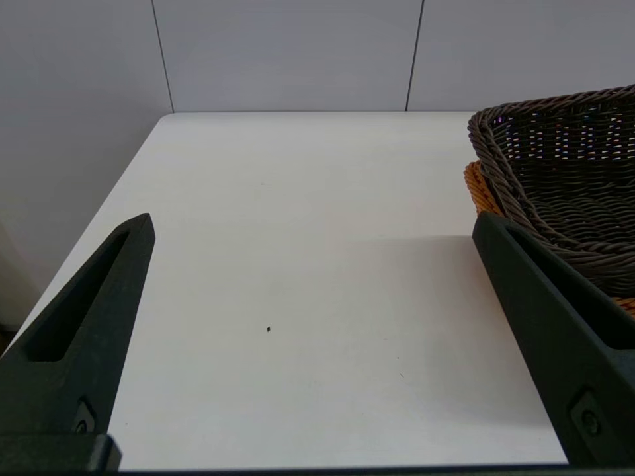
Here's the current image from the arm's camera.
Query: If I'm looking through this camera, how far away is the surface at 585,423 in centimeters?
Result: 8.1 cm
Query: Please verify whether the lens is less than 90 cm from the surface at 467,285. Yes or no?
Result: yes
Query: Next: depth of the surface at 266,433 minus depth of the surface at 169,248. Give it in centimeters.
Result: -15.2 cm
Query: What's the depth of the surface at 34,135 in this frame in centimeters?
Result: 74.3 cm
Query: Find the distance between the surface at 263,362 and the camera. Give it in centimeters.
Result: 33.9 cm
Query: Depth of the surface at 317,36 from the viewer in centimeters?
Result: 66.6 cm
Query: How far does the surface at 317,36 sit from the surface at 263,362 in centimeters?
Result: 52.9 cm
